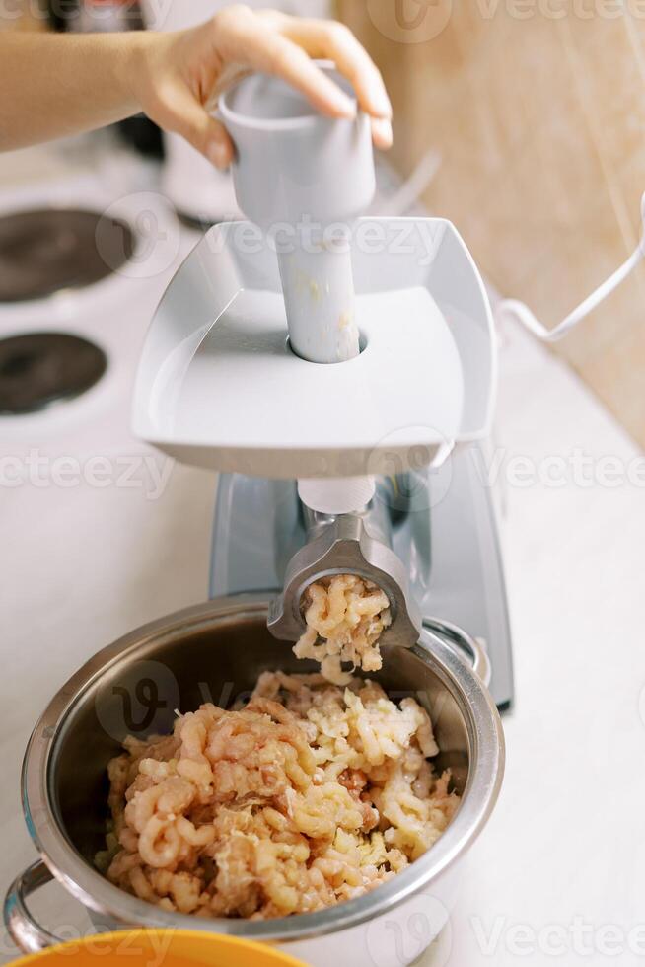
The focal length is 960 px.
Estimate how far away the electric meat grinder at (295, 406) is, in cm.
51.4
